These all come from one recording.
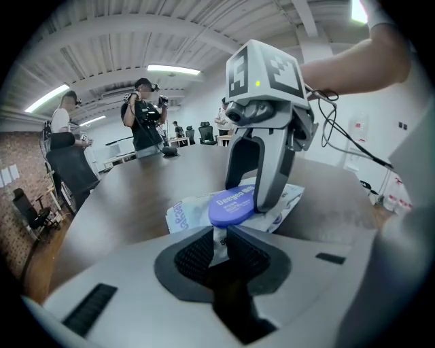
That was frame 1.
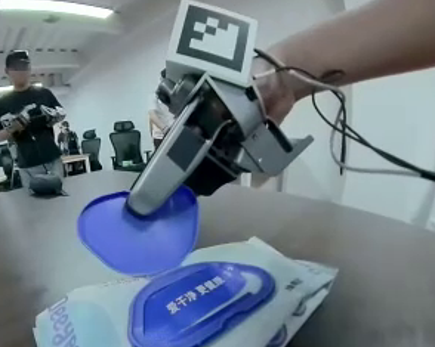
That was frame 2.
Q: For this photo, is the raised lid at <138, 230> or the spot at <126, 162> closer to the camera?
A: The raised lid at <138, 230> is closer to the camera.
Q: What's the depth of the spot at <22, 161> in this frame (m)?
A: The depth is 1.31 m.
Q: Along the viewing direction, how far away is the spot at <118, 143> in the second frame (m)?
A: Looks like 3.48 m.
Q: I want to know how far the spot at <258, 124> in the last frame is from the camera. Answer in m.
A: Roughly 0.20 m.
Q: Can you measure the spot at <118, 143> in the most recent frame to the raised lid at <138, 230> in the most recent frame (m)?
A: ~3.69 m
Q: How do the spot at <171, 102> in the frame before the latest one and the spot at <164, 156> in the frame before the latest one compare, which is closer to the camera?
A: The spot at <164, 156> in the frame before the latest one is closest.
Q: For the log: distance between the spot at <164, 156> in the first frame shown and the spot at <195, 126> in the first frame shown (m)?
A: They're about 4.29 m apart.
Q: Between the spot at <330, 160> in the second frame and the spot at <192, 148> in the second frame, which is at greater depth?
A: I think the spot at <330, 160> in the second frame.
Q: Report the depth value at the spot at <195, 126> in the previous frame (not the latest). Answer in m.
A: Maybe 4.32 m.
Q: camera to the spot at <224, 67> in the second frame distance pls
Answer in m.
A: About 0.18 m.
